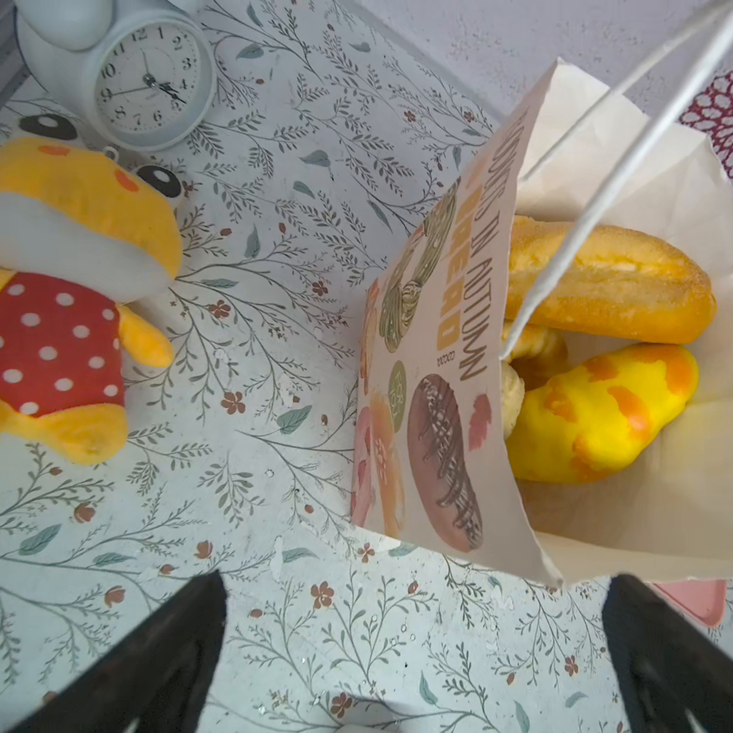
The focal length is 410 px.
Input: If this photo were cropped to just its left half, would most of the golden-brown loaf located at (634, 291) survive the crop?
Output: no
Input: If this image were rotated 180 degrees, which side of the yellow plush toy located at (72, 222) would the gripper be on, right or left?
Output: left
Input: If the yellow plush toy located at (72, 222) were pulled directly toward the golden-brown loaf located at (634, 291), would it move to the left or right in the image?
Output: right
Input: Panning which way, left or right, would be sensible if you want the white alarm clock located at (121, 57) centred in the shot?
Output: left
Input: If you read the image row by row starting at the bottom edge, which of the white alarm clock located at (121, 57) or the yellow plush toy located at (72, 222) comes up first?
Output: the yellow plush toy
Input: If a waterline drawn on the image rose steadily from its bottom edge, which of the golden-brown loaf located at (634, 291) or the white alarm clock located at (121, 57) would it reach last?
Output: the white alarm clock
